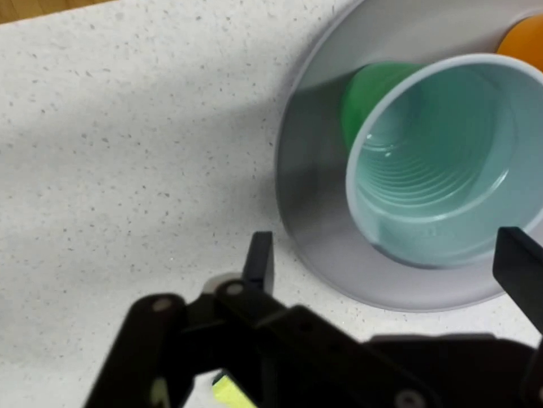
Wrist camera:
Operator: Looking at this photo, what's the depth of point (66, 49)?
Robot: 0.244 m or so.
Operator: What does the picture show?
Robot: A plastic cup lies on its side on a round grey plate, with black gripper parts in the foreground.
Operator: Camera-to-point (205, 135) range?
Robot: That's 0.271 m.
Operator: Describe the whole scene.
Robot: A pale speckled surface holds a round grey plate with a green cup tipped over on it, and something orange is partly visible at the right edge. Black gripper fingers reach in from the bottom and right. A bit of yellow shows near the bottom, and a strip of brown is at the top left corner.
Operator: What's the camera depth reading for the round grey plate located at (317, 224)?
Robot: Roughly 0.301 m.
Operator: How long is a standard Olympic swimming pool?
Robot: A standard Olympic swimming pool is 50 metres long.
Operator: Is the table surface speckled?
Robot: Yes, it is.
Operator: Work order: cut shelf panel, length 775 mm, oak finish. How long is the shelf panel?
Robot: The shelf panel is 775 mm long.
